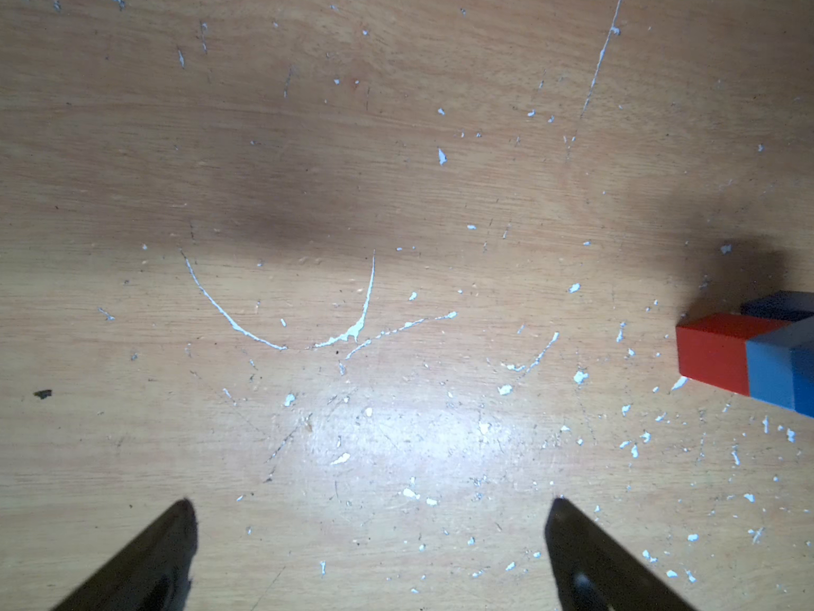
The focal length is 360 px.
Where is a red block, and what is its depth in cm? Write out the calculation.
Location: (713, 338)
Opposite edges: (725, 389), (735, 314)
Apparent span = sqrt((735 - 725)^2 + (389 - 314)^2) = 76 px
Physical span ≈ 4.6 cm
Depth = focal length * physical span / apparent span = 360 * 4.6 / 76 = 21.8 cm
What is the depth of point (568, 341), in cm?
22.0
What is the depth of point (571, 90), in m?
0.195
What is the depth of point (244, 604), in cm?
22.1
